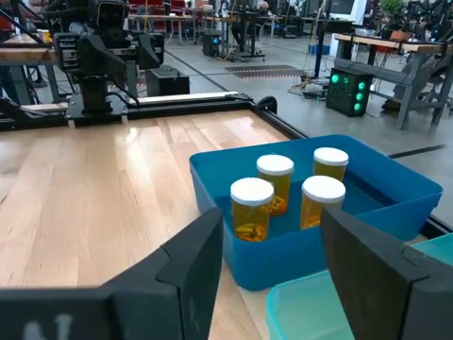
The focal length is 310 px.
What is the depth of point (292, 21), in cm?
515.2
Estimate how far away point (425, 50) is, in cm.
219.2
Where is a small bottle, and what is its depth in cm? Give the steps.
Position in the image: (275, 165)
Edges: (275, 155), (275, 214)
Size in the image = 214 - 155 = 59 px
Actual size ≈ 7.6 cm
Depth = focal length · actual size / size in the image = 310 · 7.6 / 59 = 39.9 cm
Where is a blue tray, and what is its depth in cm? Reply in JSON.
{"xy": [386, 190], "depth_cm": 41.8}
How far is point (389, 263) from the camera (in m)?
0.068
